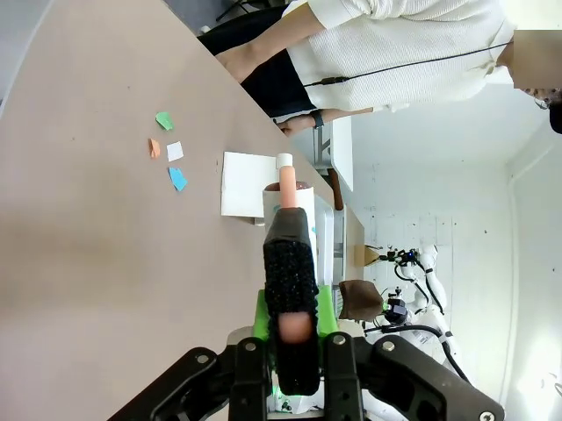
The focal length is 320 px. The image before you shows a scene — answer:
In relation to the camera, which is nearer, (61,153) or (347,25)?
(61,153)

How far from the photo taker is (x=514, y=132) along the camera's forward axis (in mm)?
2938

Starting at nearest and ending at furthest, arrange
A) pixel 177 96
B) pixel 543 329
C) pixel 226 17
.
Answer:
pixel 177 96, pixel 226 17, pixel 543 329

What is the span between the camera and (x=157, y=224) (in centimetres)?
34.3

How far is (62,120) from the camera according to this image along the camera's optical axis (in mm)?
216

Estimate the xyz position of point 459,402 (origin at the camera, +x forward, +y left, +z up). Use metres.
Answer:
(0.073, -0.050, -0.051)

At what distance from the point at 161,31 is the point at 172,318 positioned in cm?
36.1

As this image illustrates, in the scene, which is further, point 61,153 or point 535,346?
point 535,346

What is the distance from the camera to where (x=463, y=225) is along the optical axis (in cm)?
380.3

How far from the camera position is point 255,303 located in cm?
58.3

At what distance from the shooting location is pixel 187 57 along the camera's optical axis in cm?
37.9

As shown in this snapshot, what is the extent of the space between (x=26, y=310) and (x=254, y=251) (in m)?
0.428

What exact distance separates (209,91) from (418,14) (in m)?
0.493

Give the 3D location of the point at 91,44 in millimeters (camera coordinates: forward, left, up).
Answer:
(231, 191, 178)

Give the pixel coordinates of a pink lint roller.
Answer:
[288,185]

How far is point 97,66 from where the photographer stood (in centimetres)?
24.3

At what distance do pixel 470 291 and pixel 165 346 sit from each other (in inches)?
164.96

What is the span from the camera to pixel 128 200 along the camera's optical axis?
0.300 m
